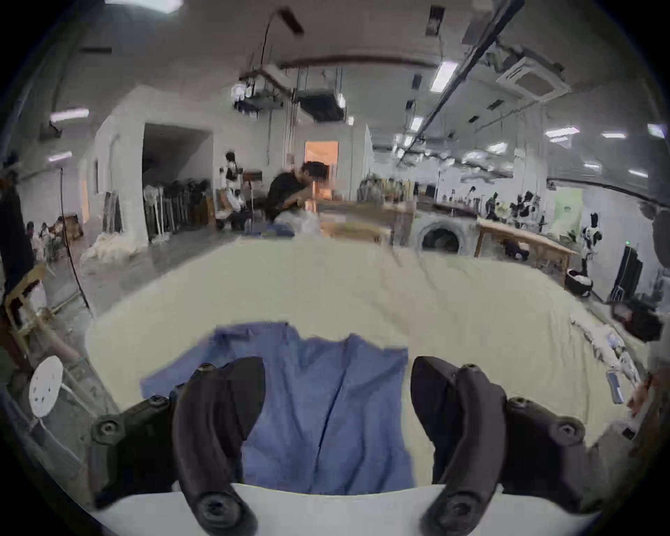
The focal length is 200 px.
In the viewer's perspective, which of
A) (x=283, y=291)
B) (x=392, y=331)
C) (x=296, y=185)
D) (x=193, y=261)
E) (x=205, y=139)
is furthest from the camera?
(x=205, y=139)

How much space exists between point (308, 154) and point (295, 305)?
22.829ft

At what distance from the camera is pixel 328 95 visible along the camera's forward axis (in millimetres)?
3865

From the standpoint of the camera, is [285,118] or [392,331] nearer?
[392,331]

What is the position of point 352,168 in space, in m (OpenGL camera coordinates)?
(0.574, 3.289, -5.954)

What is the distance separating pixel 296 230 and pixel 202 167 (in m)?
4.306

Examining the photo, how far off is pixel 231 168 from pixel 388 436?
4127 mm

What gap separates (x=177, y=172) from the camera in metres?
3.991

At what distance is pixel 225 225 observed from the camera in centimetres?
339.4

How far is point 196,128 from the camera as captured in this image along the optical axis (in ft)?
10.034

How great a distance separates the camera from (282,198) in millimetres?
1660

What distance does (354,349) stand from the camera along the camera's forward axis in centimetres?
35.2

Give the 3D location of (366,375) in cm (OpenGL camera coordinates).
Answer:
(5.3, -18.0, -30.3)

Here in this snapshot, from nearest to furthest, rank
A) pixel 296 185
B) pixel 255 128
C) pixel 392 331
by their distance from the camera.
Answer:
pixel 392 331
pixel 296 185
pixel 255 128

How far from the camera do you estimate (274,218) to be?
1.810m

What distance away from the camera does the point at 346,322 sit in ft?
1.497

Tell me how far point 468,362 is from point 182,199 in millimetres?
5354

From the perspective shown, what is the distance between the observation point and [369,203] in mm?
1699

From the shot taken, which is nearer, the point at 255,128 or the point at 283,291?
the point at 283,291

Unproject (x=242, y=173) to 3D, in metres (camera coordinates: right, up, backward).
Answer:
(-1.868, 1.919, -3.425)

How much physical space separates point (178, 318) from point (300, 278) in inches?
15.13

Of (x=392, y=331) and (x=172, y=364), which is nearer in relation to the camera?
(x=172, y=364)

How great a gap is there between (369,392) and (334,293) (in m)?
0.324
